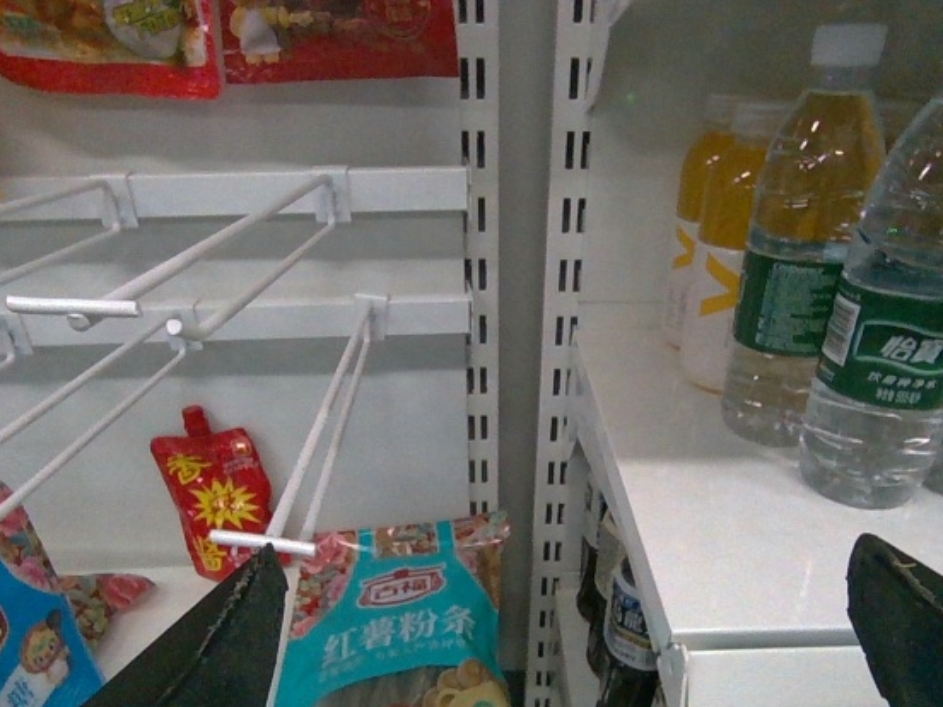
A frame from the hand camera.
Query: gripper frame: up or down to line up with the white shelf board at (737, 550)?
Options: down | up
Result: down
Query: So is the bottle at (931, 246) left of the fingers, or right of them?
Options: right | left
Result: right
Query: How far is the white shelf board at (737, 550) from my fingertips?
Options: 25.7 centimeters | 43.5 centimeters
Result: 25.7 centimeters
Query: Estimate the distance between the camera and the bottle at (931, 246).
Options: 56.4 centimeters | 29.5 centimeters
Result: 29.5 centimeters
